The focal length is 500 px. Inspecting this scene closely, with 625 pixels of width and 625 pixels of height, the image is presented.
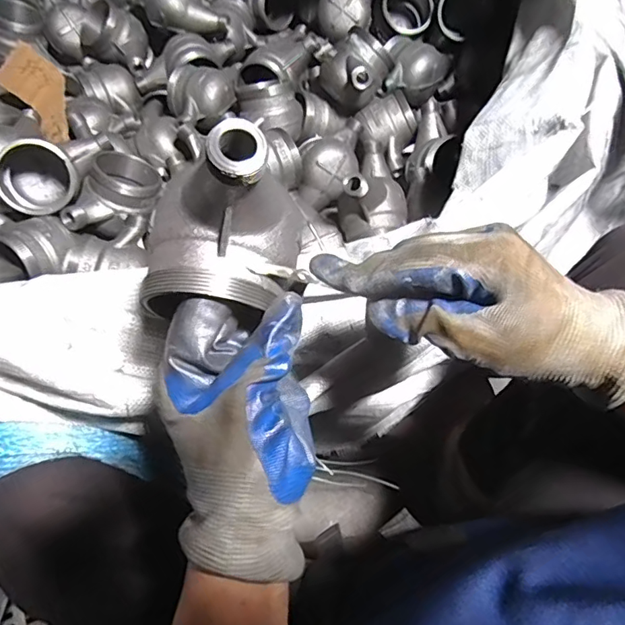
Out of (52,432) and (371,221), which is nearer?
(52,432)

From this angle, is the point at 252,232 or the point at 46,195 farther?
the point at 46,195

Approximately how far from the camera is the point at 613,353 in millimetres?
236

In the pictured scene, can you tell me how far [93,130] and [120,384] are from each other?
41.9cm

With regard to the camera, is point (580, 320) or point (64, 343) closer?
point (580, 320)

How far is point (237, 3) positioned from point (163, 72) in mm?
173

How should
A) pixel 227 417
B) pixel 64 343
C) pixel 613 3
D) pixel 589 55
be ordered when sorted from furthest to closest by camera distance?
pixel 613 3 → pixel 589 55 → pixel 64 343 → pixel 227 417

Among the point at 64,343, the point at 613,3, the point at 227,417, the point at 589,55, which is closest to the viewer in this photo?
the point at 227,417

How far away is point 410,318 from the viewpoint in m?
0.258

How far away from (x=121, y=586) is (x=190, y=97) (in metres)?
0.596

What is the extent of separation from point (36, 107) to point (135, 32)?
20.5 centimetres

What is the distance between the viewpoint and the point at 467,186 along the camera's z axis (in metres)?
0.487

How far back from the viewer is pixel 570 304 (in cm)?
23.4

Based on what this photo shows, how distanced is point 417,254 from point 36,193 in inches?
20.58

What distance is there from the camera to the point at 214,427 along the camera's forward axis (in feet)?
0.739

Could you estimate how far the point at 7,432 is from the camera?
0.383m

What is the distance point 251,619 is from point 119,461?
0.699 feet

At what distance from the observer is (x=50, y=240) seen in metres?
0.518

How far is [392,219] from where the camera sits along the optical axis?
0.587m

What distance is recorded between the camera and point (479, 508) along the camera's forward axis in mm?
568

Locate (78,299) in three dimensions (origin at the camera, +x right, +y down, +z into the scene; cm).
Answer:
(-18.8, -1.1, 39.9)

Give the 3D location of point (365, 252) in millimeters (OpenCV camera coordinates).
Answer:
(45, -51, 423)

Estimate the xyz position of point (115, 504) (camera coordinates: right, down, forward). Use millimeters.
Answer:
(-145, 141, 364)
